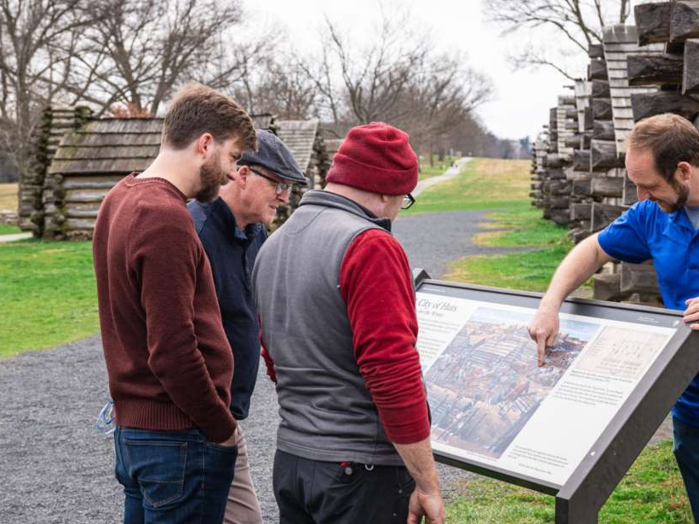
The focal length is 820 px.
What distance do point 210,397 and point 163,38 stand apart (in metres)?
35.9

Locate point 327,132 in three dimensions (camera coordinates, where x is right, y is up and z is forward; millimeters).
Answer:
(-1319, 7825, 49757)

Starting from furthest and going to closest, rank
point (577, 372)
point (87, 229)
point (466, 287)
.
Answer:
point (87, 229)
point (466, 287)
point (577, 372)

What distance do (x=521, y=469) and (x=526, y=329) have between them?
0.61 meters

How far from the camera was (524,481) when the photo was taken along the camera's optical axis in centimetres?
262

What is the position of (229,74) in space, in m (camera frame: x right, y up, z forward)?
(-5.65, 8.86, 39.21)

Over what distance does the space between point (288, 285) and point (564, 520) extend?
3.54 ft

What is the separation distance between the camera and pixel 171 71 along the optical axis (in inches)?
1451

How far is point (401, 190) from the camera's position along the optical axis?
8.38ft

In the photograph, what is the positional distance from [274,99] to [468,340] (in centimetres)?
4620

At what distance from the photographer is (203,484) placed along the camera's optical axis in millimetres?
2684

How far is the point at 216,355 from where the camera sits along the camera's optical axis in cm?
265

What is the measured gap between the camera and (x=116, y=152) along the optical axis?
868 inches

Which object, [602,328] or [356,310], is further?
[602,328]

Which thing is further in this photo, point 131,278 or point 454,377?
point 454,377

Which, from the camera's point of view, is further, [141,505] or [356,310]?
[141,505]

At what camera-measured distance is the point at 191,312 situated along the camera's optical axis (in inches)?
97.9

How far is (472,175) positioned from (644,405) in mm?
66735

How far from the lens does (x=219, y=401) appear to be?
2.59 meters

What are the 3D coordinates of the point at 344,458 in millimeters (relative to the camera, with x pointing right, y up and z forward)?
(-14, -578, 2420)

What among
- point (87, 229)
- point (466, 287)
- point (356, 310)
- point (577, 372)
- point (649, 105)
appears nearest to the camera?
point (356, 310)

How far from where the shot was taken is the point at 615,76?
35.7 feet

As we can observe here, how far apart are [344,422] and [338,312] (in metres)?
0.33
